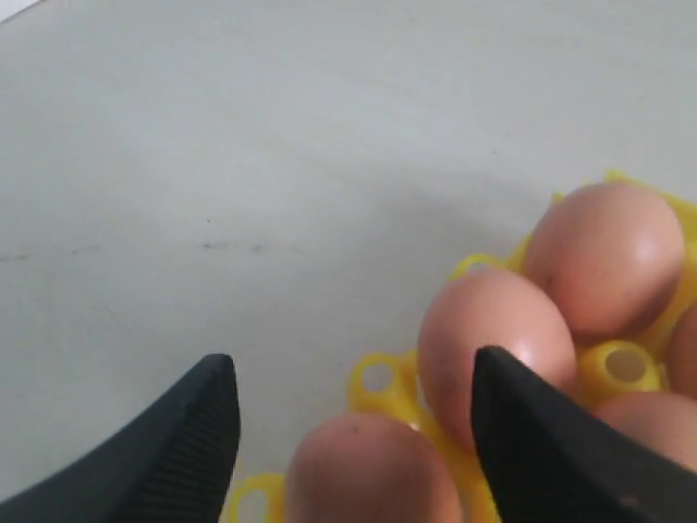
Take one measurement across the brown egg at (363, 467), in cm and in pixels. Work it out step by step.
True size ≈ 3.8 cm
Edge pixels: (290, 467), (445, 467)
Size in pixels = 445 - 290 = 155 px
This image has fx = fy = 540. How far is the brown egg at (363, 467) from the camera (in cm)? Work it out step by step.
Depth = focal length * true size / size in pixels = 540 * 3.8 / 155 = 13.2 cm
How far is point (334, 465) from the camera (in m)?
0.12
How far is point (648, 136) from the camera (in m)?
0.26
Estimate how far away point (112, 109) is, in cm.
37.9
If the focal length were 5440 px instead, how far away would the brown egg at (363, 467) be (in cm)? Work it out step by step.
Depth = focal length * true size / size in pixels = 5440 * 3.8 / 155 = 133.4 cm
